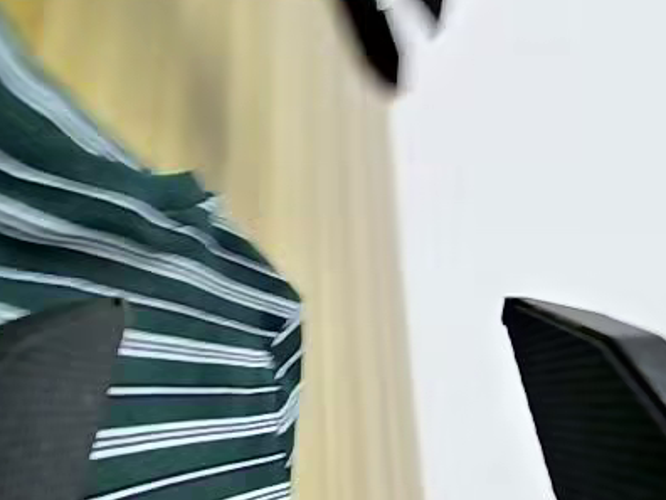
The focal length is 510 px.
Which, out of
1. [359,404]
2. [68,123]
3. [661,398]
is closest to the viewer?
[661,398]

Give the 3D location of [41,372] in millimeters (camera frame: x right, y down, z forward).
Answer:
(-41, 17, 67)

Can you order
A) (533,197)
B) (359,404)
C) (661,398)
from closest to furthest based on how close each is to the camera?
(661,398) → (359,404) → (533,197)

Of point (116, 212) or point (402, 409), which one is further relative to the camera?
point (402, 409)

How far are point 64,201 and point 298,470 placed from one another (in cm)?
25.4

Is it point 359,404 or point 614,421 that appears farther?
point 359,404

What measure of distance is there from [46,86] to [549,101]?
663mm

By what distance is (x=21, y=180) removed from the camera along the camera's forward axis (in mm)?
193

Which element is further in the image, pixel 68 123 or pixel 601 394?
pixel 68 123

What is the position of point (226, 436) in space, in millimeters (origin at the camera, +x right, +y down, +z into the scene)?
(-62, 110, 290)

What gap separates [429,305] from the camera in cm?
69.6

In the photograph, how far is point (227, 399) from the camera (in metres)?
0.301

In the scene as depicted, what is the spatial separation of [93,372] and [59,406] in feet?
0.036

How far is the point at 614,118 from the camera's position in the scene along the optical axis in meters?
0.679

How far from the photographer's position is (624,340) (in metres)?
0.072

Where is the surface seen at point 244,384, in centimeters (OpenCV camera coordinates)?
(-5.7, 8.7, 32.3)

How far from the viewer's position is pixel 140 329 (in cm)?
24.2

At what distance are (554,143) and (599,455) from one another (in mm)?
697

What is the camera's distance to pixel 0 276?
18.1 centimetres

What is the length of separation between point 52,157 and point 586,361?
0.209m

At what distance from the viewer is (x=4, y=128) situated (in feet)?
0.612

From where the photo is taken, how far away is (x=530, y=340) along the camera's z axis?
0.305 ft

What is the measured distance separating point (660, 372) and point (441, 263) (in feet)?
2.135
